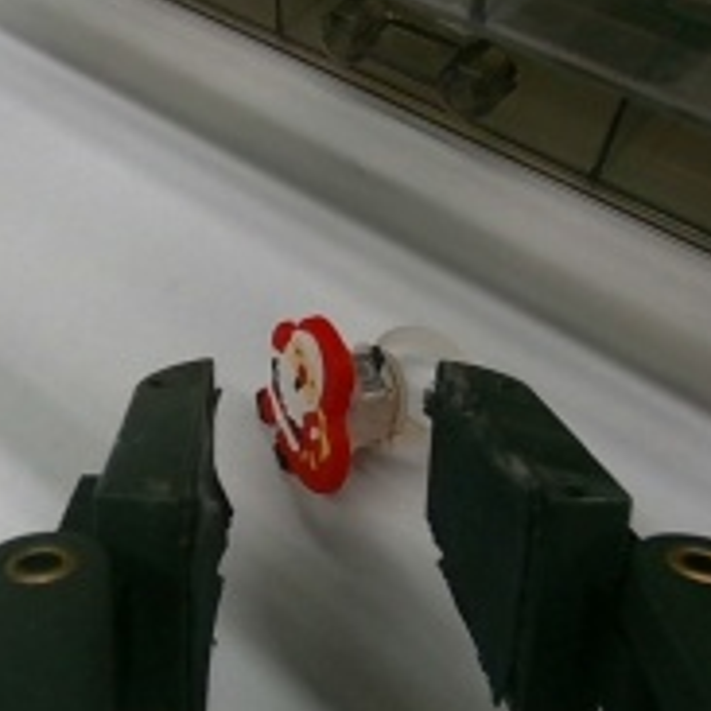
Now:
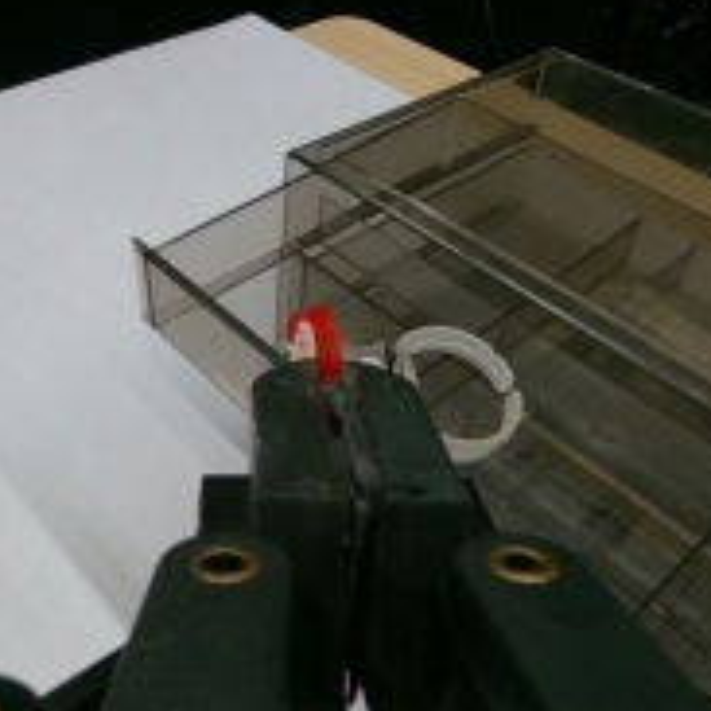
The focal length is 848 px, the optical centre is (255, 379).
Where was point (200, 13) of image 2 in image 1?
out of view
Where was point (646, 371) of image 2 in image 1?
moved
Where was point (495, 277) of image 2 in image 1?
out of view
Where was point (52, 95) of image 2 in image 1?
out of view
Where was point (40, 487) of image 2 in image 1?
out of view
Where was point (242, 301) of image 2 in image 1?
out of view
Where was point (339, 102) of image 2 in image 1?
out of view
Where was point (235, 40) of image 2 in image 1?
out of view
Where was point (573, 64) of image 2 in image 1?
out of view
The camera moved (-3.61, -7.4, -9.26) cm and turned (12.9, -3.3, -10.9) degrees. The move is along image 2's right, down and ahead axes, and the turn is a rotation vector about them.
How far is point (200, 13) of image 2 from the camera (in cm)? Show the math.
In image 1: out of view, so can't triangulate
Estimated depth ~ 101.8 cm
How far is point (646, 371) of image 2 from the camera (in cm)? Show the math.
In image 1: it moved, so can't triangulate
Estimated depth ~ 19.5 cm
